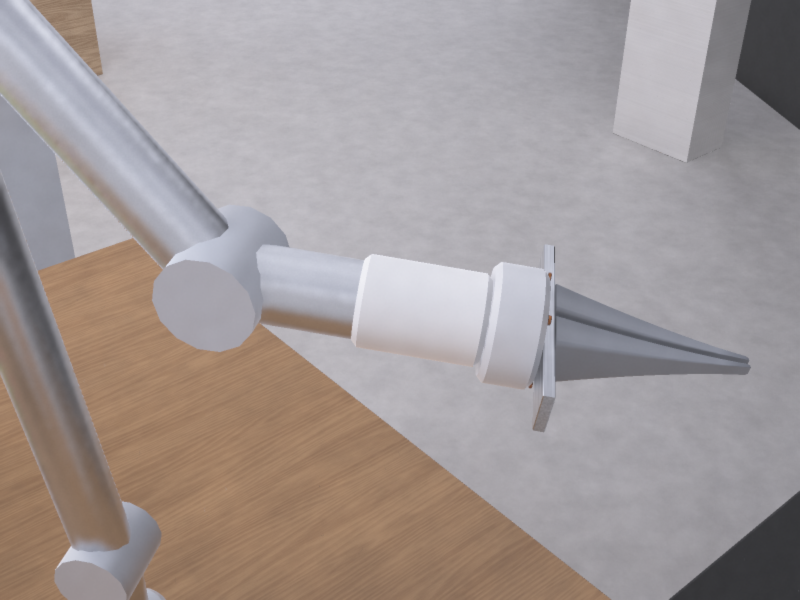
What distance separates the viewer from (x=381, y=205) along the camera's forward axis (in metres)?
2.84

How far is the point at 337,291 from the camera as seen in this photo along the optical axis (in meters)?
0.49

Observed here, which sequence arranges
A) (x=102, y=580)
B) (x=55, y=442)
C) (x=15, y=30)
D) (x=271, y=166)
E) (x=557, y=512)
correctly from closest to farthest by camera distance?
(x=15, y=30), (x=55, y=442), (x=102, y=580), (x=557, y=512), (x=271, y=166)

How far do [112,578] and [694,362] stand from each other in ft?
1.36

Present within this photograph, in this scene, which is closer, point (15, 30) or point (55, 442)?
point (15, 30)

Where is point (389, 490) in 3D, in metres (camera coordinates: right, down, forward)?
(-0.010, 0.175, 0.909)

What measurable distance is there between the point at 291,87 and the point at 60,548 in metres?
2.92

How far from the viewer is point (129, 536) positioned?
0.69 meters

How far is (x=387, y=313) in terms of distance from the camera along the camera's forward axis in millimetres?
486

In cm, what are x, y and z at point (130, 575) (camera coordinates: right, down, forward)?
(-18.5, 19.0, 68.3)

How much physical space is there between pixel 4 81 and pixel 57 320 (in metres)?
0.70

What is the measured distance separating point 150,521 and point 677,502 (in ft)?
4.45

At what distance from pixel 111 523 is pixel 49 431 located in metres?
0.09

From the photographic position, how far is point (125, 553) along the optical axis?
68.5 cm

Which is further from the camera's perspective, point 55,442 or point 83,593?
point 83,593

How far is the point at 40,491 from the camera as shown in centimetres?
90.3

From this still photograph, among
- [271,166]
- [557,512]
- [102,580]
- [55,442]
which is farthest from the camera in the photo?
[271,166]

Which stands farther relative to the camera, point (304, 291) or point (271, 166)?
point (271, 166)

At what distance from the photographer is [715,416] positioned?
81.35 inches

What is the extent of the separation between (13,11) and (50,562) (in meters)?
0.52

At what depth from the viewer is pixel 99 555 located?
2.207 feet

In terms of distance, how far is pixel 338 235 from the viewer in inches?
105.89

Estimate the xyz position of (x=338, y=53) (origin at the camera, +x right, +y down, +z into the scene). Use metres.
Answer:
(-0.242, -0.971, 3.909)
